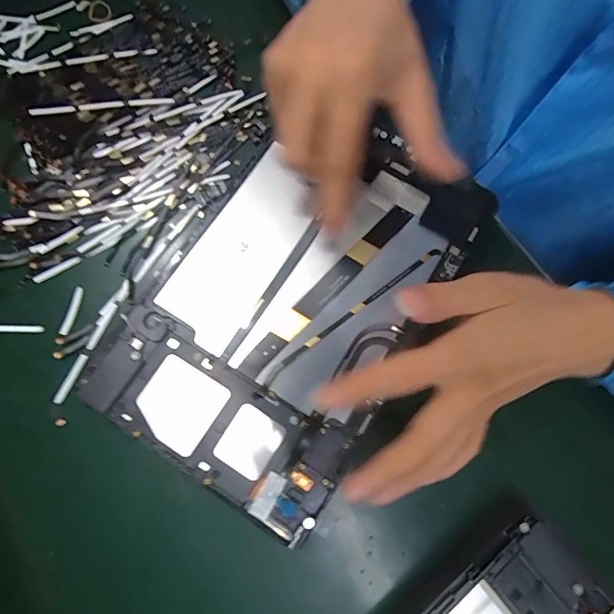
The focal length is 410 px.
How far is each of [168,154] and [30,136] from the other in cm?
10.1

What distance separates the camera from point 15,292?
268 millimetres

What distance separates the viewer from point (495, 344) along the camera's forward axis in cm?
20.6

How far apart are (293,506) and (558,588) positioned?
0.460 feet

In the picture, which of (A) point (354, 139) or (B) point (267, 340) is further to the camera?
(B) point (267, 340)

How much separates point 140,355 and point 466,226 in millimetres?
211

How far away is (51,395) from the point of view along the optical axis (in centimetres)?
24.9

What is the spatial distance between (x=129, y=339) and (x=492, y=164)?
0.891 feet

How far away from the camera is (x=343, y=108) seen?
197mm

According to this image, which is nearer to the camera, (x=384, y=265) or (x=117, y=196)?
(x=384, y=265)

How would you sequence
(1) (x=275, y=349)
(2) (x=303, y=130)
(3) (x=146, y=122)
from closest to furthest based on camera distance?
(2) (x=303, y=130) → (1) (x=275, y=349) → (3) (x=146, y=122)

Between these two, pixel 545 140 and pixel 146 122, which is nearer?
pixel 545 140

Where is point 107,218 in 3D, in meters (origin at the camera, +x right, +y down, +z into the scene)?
(-0.137, -0.061, 0.280)

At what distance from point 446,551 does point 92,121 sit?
36.1 centimetres

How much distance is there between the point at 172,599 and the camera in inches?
8.91

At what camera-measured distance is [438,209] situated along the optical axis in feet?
0.862

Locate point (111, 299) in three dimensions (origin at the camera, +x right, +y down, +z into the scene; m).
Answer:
(-0.127, -0.005, 0.266)

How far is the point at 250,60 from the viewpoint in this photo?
1.012 ft

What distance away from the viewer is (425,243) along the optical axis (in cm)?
25.5

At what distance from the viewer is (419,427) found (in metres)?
0.202

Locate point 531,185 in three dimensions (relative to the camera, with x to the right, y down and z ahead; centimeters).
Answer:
(16.4, -8.9, 29.8)

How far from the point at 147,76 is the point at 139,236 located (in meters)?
0.128

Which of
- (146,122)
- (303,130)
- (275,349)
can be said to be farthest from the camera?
(146,122)
